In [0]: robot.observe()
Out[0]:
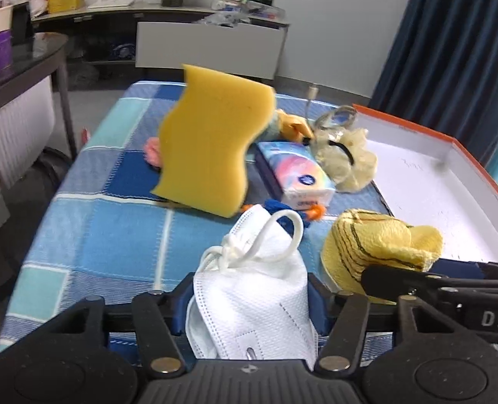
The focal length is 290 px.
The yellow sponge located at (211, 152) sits 181mm from the camera.
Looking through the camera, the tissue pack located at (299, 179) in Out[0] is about 220mm away.
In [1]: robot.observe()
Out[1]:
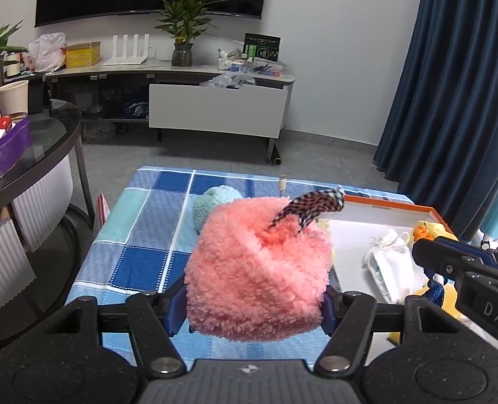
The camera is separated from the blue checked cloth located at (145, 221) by 359mm.
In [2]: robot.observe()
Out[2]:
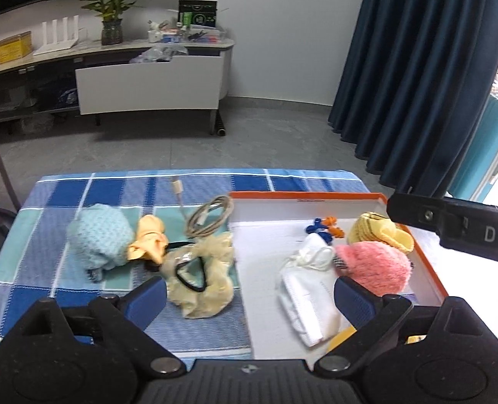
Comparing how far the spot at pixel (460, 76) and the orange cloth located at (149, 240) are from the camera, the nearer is the orange cloth located at (149, 240).
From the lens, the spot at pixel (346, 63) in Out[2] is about 1295mm away.
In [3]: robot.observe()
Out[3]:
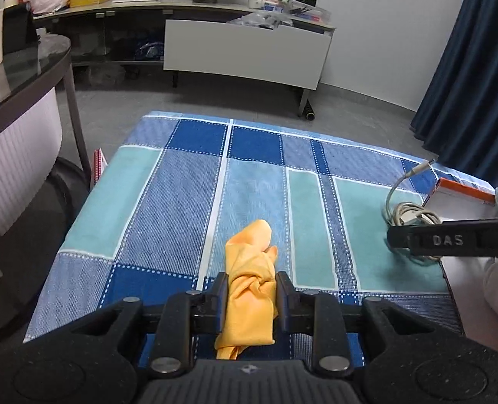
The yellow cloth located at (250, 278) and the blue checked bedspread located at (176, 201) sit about 103mm from each other.
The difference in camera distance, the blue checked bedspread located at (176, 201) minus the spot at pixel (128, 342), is 144mm.
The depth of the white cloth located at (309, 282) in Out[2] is 255mm.
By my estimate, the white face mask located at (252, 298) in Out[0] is 117mm from the camera.
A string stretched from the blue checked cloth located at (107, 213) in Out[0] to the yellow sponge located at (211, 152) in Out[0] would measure 87mm.
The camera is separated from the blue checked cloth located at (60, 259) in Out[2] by 265mm.
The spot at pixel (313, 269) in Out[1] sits 120mm from the camera.
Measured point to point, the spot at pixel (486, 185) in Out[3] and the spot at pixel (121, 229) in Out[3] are 515mm apart.
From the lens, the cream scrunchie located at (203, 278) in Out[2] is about 265mm away.
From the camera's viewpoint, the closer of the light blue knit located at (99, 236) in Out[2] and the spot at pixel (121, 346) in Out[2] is the spot at pixel (121, 346) in Out[2].
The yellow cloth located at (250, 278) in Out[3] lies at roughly 138mm from the camera.
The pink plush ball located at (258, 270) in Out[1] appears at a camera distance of 114mm.
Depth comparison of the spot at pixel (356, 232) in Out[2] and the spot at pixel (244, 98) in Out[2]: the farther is the spot at pixel (244, 98) in Out[2].
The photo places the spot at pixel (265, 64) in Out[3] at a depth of 934mm.
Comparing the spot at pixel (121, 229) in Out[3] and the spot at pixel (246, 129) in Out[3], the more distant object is the spot at pixel (246, 129) in Out[3].
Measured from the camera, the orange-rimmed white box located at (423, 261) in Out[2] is 313mm away.
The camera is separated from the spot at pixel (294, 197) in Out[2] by 347mm.
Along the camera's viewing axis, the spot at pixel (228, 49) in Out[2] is 1055mm out.
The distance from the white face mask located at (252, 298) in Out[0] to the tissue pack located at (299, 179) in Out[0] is 124mm.
